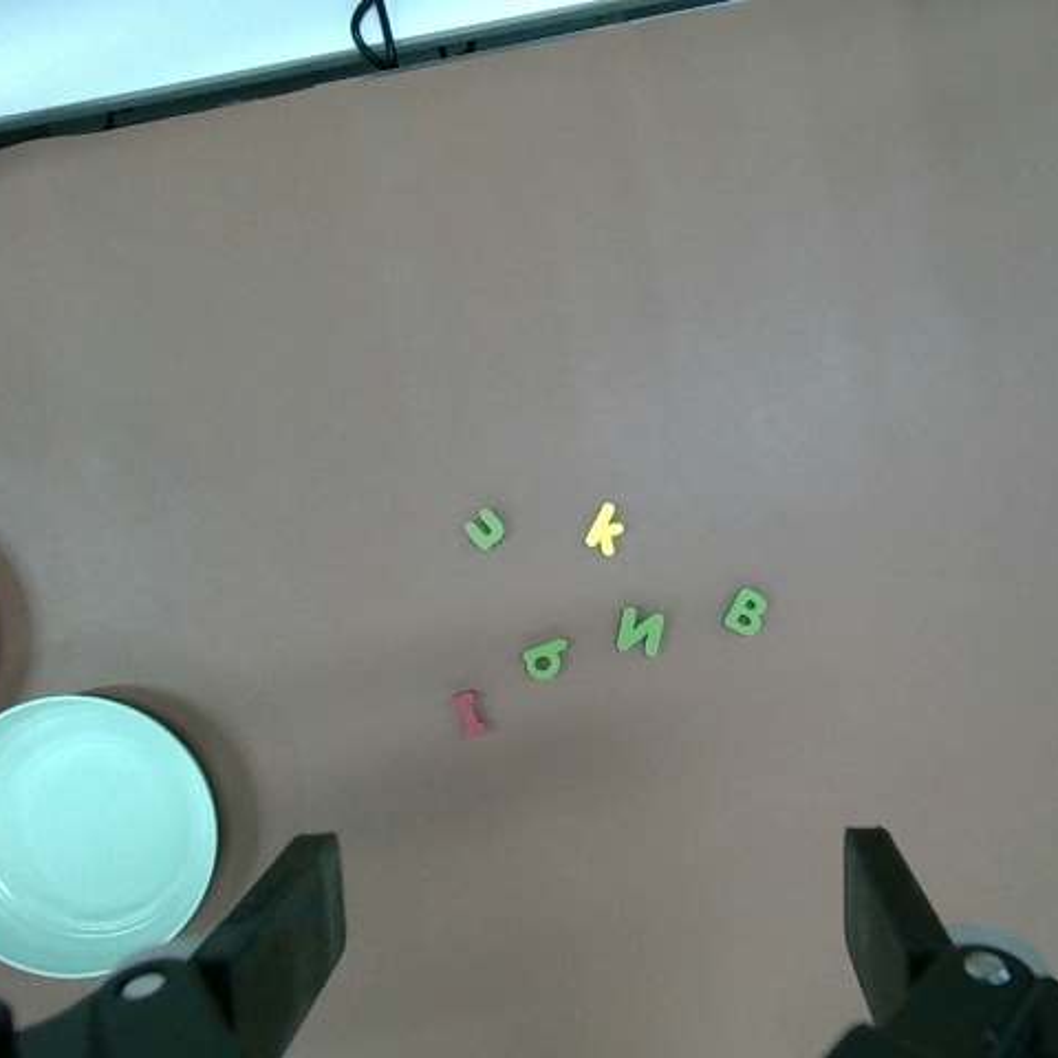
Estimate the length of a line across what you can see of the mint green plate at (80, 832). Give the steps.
True size ≈ 19.7 cm
Edge pixels: (79, 697), (79, 975)
Size in pixels = 975 − 697 = 278 px
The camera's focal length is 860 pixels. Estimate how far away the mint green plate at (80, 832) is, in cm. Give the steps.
Depth = focal length × true size / size in pixels = 860 × 19.7 / 278 = 60.9 cm
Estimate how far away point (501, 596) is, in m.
0.614
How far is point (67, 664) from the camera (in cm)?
61.1
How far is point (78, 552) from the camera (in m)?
0.609
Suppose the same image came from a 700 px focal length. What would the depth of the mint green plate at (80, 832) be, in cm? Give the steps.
Depth = focal length × true size / size in pixels = 700 × 19.7 / 278 = 49.6 cm
